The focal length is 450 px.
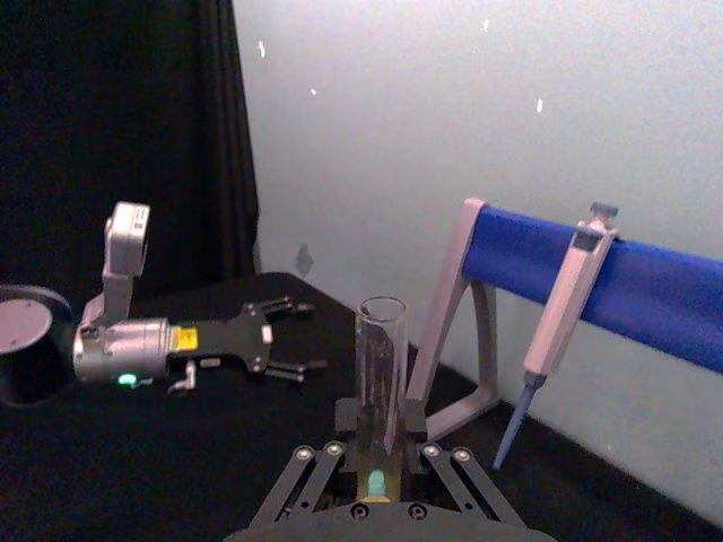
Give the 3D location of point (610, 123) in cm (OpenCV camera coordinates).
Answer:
(23.6, -13.9, 41.3)

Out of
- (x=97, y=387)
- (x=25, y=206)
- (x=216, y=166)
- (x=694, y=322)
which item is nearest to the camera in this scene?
(x=694, y=322)

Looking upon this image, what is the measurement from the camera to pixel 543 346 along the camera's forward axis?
1.101 feet

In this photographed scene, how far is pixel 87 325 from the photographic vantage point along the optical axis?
0.37 meters

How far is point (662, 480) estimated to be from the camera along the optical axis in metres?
0.44

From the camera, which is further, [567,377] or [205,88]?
[205,88]

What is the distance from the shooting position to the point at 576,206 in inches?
17.88

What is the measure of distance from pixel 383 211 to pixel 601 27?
368 mm

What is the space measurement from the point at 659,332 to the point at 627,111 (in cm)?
21.4

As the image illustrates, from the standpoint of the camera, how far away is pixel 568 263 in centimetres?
32.2

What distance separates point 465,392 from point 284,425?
242mm

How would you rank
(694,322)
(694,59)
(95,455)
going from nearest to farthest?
1. (694,322)
2. (694,59)
3. (95,455)

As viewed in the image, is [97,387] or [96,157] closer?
[97,387]

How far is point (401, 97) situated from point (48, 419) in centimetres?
59.4

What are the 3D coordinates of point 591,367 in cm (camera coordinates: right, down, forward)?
(25.1, 10.4, 47.6)

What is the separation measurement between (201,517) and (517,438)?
34.3 cm

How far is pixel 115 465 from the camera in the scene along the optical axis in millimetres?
447

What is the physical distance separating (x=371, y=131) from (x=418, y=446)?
59.6 cm

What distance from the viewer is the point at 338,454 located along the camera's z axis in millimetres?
132

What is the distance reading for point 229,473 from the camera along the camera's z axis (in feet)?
1.46

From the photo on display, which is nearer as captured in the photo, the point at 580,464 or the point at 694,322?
the point at 694,322

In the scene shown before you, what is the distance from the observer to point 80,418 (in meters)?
0.51

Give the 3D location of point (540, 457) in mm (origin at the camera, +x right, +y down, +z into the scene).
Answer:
(197, 202, 479)
